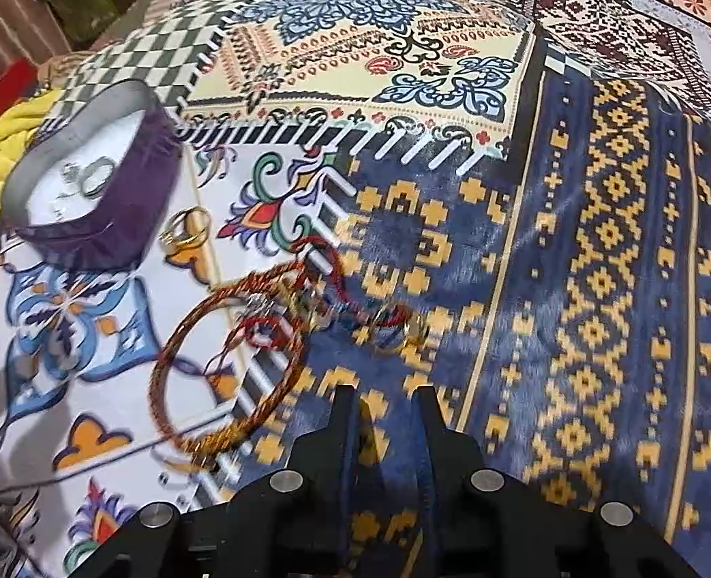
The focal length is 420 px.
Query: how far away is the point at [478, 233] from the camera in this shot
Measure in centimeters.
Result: 14.0 centimeters
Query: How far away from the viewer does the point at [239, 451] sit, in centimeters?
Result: 12.2 centimeters
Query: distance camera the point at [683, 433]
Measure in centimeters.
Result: 8.9 centimeters
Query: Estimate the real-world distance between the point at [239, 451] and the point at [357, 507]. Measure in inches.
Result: 1.6 inches
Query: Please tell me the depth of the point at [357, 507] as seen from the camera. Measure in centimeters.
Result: 11.1 centimeters
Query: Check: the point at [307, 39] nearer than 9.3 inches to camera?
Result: yes
